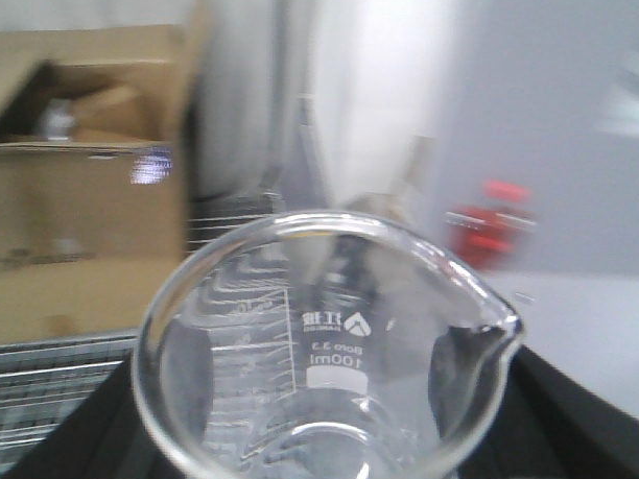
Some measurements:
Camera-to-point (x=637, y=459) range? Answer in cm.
6.4 centimeters
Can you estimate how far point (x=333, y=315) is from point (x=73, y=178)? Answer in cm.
88.5 centimeters
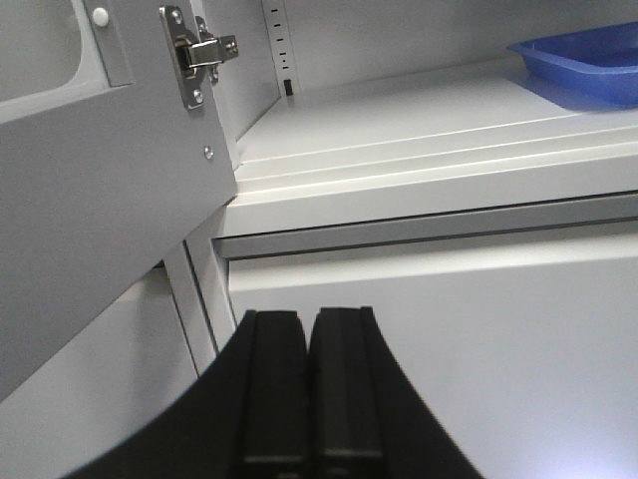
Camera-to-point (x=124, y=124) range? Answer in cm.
24.4 centimeters
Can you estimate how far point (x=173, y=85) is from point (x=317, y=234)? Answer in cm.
13.8 centimeters
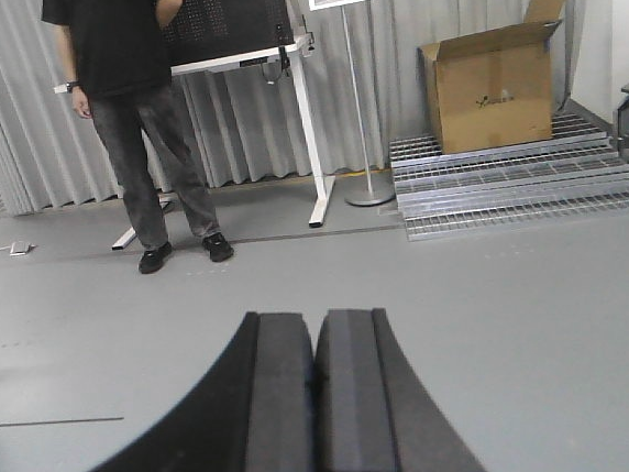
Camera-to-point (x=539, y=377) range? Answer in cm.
144.1 centimeters
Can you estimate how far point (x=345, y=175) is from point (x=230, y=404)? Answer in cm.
314.9 centimeters
